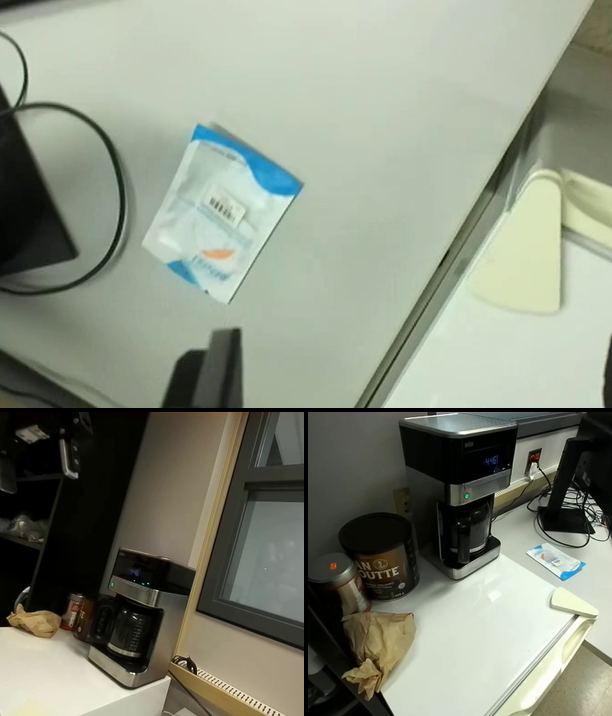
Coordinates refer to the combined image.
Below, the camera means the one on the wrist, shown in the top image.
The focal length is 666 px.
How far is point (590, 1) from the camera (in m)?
0.61
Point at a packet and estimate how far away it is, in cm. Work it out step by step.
Pixel: (223, 213)
Edge pixels: (171, 183), (266, 243)
Span in pixels = sqrt((266 - 171)^2 + (243 - 183)^2) = 112 px
Actual span ≈ 14.7 cm
Distance from the camera = focal length * actual span / span in pixels = 666 * 14.7 / 112 = 87.4 cm
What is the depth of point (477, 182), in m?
0.71
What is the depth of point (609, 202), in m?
0.52
